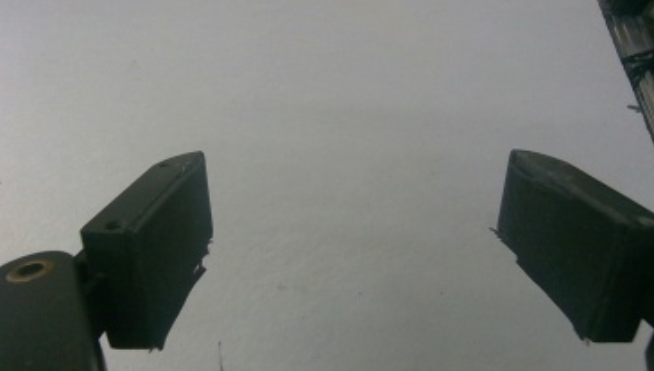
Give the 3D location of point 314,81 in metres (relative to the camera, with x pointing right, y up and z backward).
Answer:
(-0.006, 0.050, -0.188)

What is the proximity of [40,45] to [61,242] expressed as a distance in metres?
0.129

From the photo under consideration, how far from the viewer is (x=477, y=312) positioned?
0.130m

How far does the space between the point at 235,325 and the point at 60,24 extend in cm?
20.5

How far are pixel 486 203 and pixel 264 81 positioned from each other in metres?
0.116

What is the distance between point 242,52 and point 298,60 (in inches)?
1.20

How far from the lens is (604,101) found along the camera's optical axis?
173mm

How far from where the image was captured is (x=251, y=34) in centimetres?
20.8

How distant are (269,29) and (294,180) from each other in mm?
98

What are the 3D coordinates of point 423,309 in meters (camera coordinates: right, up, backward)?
(0.032, -0.041, -0.131)

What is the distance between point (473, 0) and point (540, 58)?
0.173 ft

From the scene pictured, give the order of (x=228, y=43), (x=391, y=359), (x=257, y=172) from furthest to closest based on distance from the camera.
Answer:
1. (x=228, y=43)
2. (x=257, y=172)
3. (x=391, y=359)

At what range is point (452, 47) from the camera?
19.6 cm

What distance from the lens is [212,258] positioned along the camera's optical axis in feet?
0.473

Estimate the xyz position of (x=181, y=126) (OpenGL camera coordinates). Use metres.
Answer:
(-0.067, 0.027, -0.178)

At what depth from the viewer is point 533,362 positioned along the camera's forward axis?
0.122m

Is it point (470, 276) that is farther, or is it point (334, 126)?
point (334, 126)

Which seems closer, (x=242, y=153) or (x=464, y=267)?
(x=464, y=267)

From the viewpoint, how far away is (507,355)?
123 mm

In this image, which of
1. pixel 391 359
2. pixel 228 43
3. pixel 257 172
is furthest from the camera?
pixel 228 43

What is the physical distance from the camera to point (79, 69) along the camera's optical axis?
201mm

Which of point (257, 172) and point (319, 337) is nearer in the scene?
point (319, 337)

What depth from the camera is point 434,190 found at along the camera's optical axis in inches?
6.06
